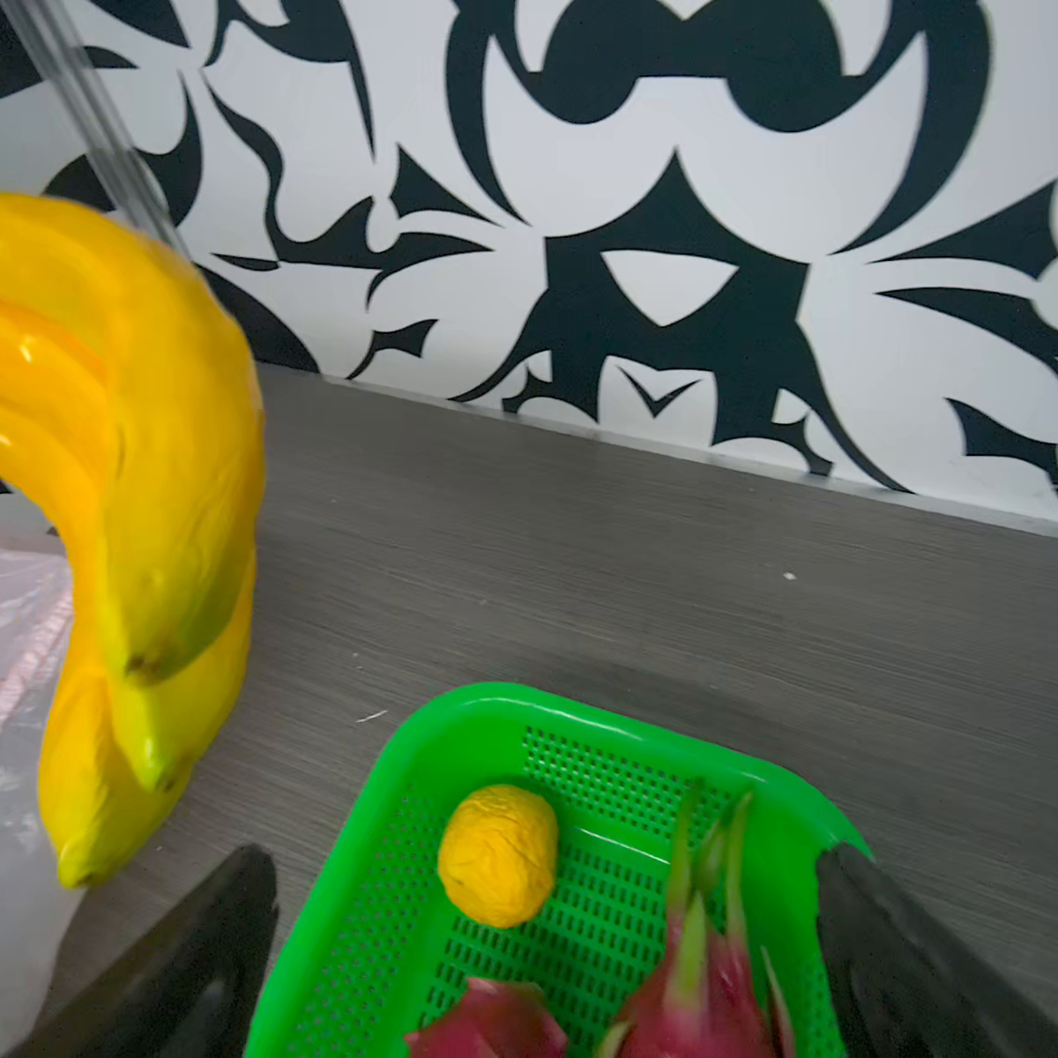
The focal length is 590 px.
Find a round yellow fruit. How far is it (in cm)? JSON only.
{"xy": [500, 835], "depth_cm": 33.0}
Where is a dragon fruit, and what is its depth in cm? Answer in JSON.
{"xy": [688, 1016], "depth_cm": 25.6}
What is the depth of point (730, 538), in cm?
53.3
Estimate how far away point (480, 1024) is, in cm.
27.3
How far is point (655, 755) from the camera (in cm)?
32.6
